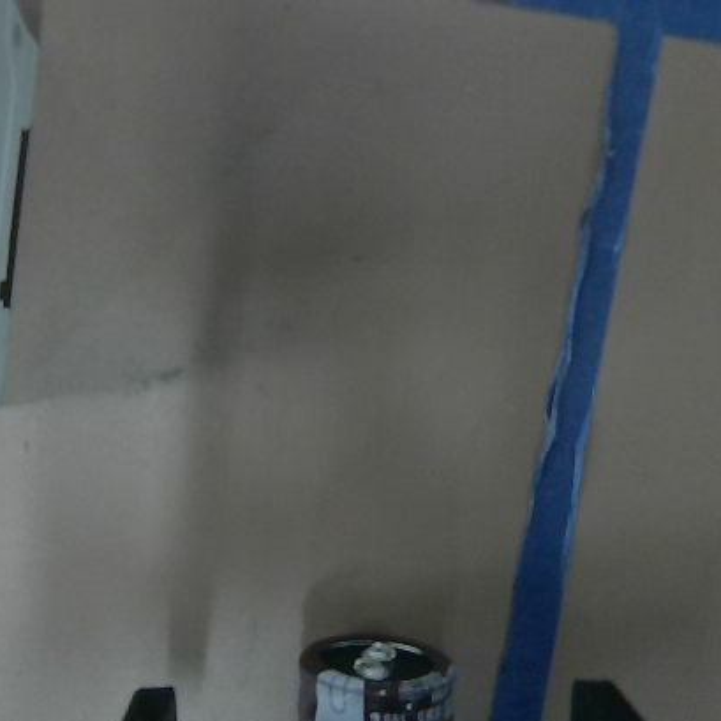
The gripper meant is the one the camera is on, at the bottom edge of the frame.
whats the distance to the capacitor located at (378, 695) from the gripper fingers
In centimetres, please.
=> 1.9 centimetres
